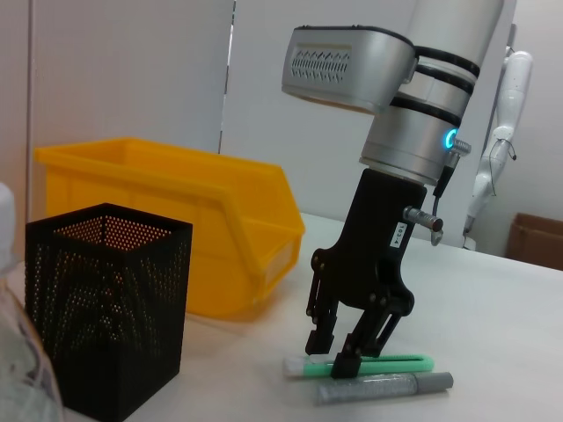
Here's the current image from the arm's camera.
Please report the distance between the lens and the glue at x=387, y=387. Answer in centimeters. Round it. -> 38
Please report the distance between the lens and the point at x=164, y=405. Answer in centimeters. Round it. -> 34
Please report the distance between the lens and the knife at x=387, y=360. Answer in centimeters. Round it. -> 42
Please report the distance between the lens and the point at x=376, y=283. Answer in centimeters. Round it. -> 35
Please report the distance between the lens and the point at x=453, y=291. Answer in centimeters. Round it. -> 61
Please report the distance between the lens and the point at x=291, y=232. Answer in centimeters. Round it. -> 54
